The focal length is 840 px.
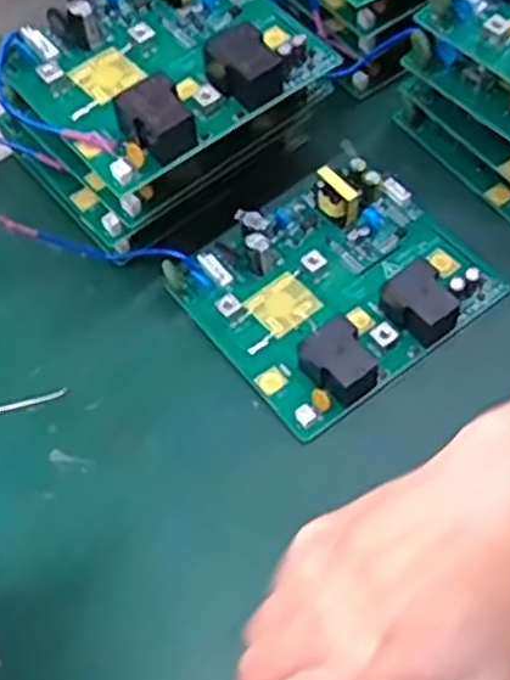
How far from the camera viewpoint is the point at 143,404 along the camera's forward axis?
397 mm

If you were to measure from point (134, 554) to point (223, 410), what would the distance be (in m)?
0.08

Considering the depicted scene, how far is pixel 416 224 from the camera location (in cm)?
43.5

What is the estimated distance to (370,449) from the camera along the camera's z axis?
371mm

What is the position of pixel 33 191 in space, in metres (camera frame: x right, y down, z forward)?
(-0.122, -0.082, 0.468)

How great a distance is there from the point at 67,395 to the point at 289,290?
0.389 ft

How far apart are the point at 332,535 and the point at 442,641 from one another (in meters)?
0.05

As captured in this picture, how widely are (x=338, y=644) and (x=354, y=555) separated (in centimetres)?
2.7

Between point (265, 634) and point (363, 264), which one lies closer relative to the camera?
point (265, 634)

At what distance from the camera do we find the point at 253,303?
41.9 centimetres

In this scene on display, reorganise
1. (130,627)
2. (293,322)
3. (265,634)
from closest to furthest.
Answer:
1. (265,634)
2. (130,627)
3. (293,322)

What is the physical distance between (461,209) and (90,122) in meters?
0.19

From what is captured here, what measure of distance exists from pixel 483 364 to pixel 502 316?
1.08 inches

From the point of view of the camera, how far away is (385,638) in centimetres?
24.3

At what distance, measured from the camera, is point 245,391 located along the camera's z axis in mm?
394

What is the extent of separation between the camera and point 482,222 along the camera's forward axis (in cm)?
43.5

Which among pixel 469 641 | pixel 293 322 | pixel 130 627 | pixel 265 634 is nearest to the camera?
pixel 469 641

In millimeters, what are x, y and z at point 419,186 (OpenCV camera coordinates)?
(88, -82, 449)

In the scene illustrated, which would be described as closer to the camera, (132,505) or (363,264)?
(132,505)

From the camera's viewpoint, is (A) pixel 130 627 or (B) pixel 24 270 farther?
(B) pixel 24 270

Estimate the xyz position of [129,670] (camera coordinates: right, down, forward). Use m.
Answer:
(-0.049, 0.130, 0.335)

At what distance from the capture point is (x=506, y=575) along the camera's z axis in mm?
252

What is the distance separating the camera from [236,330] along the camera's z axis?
0.41 m
